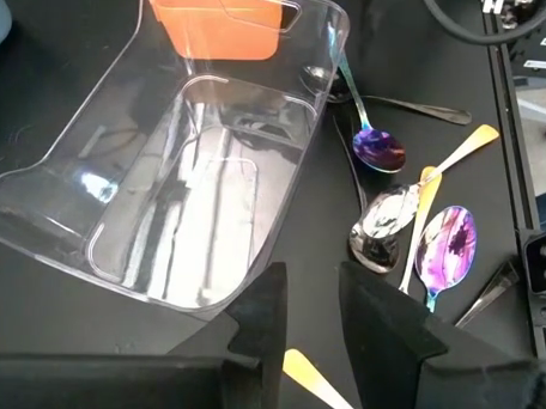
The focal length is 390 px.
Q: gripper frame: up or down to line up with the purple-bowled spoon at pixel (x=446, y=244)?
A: down
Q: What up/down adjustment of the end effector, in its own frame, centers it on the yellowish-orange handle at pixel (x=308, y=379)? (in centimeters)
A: down: 16.3 cm
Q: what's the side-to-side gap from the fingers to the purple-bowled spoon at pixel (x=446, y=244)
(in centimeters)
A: right: 12.4 cm
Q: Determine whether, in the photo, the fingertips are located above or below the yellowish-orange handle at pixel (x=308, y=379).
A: above
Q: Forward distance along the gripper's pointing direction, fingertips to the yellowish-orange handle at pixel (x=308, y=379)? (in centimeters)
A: 13.2 cm
